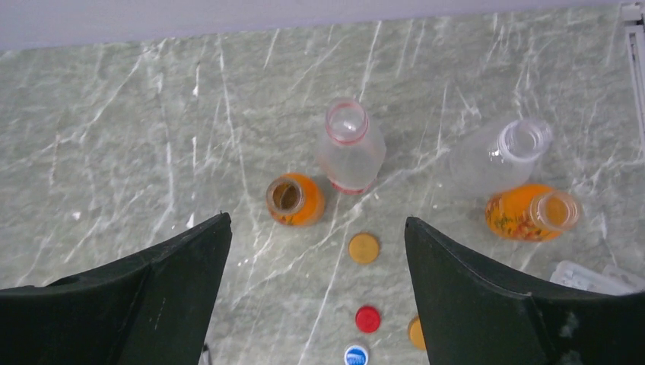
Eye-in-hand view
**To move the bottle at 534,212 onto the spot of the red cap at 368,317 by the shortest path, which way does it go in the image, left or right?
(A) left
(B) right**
A

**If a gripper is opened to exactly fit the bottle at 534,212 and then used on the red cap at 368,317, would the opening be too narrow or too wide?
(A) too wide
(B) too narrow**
A

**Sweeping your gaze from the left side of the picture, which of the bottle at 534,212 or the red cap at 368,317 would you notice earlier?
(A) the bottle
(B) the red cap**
B

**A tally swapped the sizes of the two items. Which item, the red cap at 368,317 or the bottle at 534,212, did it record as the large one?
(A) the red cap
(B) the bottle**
A

